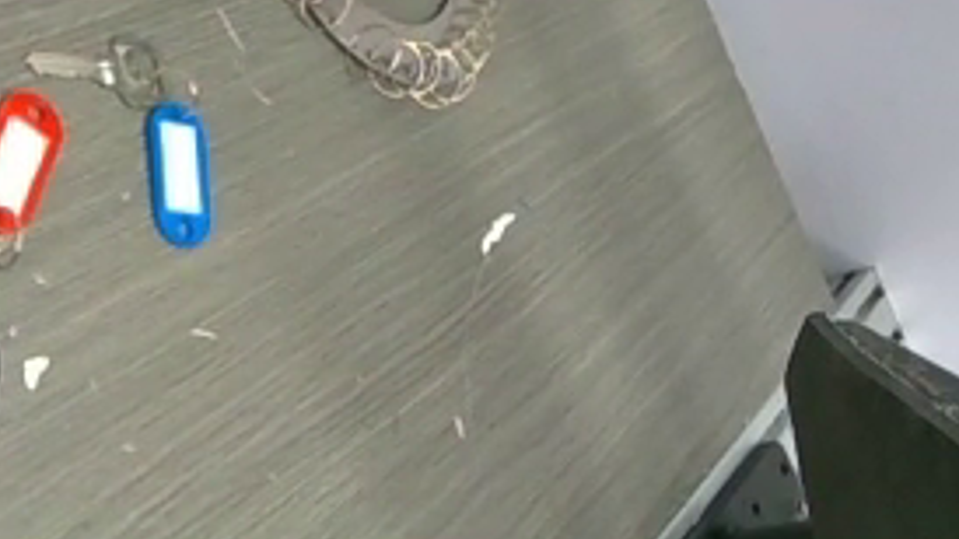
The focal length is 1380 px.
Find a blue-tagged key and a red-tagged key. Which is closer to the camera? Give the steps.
Blue-tagged key: pixel (176, 127), depth ≈ 45.2 cm
Red-tagged key: pixel (5, 187), depth ≈ 39.4 cm
Compare the depths: 39.4 < 45.2
Closer to the camera: red-tagged key
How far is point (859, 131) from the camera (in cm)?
83.3
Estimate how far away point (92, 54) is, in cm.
44.0
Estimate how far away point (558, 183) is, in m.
0.620
